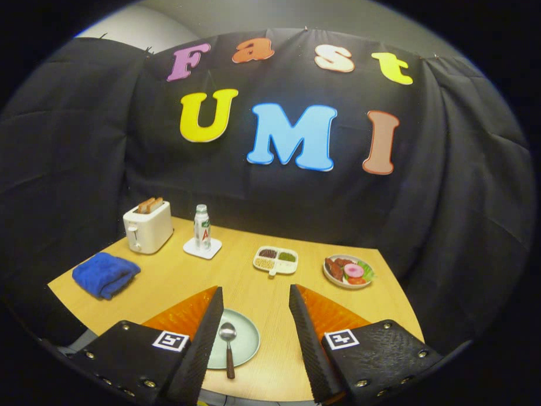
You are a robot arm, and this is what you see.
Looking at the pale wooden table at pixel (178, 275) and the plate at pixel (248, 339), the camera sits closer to the plate.
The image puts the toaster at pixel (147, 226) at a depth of 0.582 metres.
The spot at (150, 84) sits 0.802 metres from the camera.
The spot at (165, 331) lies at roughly 0.060 metres from the camera.
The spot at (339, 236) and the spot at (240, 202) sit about 0.494 metres from each other.
